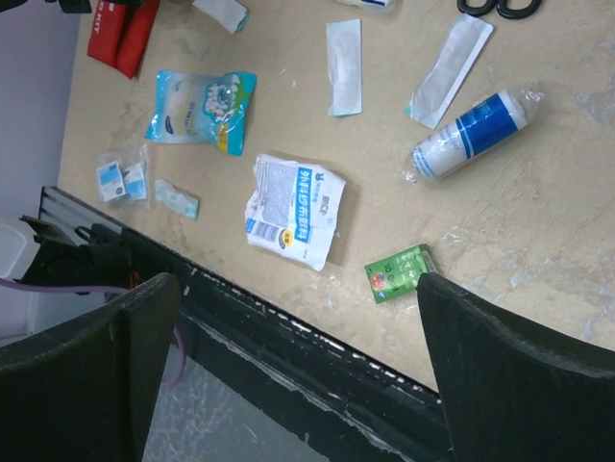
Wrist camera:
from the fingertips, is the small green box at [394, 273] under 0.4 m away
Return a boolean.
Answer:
True
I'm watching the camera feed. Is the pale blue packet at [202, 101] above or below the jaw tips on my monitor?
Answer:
Above
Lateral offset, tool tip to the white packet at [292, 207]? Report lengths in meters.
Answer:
Left: 0.007 m
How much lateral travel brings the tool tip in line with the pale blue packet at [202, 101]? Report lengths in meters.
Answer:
Left: 0.115 m
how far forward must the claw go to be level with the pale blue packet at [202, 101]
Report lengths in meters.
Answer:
0.346 m
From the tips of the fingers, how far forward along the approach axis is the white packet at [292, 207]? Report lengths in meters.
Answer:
0.199 m
